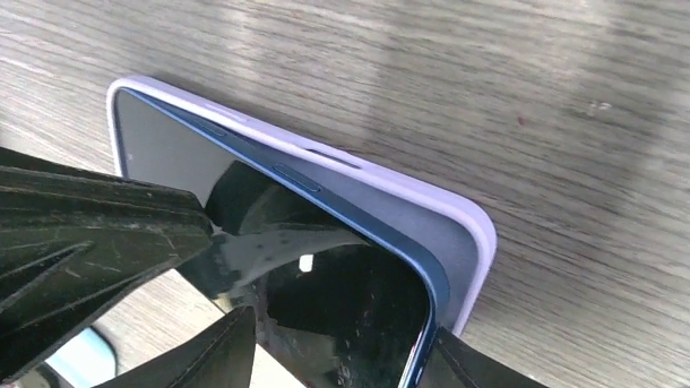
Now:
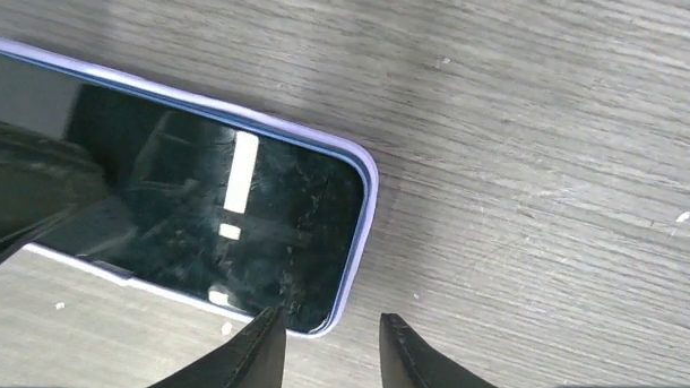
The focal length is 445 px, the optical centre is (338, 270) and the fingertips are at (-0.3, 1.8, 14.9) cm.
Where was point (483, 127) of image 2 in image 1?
[650, 195]
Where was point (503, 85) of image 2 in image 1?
out of view
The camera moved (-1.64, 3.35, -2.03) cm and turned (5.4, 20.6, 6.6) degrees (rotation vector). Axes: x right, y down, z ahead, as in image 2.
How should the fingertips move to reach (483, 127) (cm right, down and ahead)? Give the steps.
Match in image 1: (650, 195)
Lens distortion: small
Without the rotation = (650, 195) rotated by (-5.4, -20.6, -6.6) degrees = (444, 225)
Parallax in y = 225 − 127 = 98 px
Pixels from centre = 225 − 270 = -45 px
Depth = (focal length × move down − pixels from centre × move ahead) ÷ parallax = (445 × 3.35 − (-45) × (-2.03)) ÷ 98 = (1490.75 − 91.35) ÷ 98 = 1399.4 ÷ 98 = 14.3 cm
Right of the camera = (x − centre x) × depth ÷ focal length = (483 − 338) × 14.3 ÷ 445 = 4.7 cm
Down from the camera = (y − centre y) × depth ÷ focal length = (127 − 270) × 14.3 ÷ 445 = -4.6 cm
Offset = (right, down, depth) − fingertips = (4.7, -4.6, 14.3) − (-0.3, 1.8, 14.9) = (5.0, -6.4, -0.6) cm
Between the fingers? no
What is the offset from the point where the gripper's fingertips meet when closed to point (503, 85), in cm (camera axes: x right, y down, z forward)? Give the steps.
Match in image 1: out of view, so can't triangulate
Depth by eye ≈ 13.6 cm
Right of the camera = (x − centre x) × depth ÷ focal length = (503 − 338) × 13.6 ÷ 445 = 5.0 cm
Down from the camera = (y − centre y) × depth ÷ focal length = (85 − 270) × 13.6 ÷ 445 = -5.7 cm
Offset = (right, down, depth) − fingertips = (5.0, -5.7, 13.6) − (-0.3, 1.8, 14.9) = (5.3, -7.5, -1.3) cm
Between the fingers? no
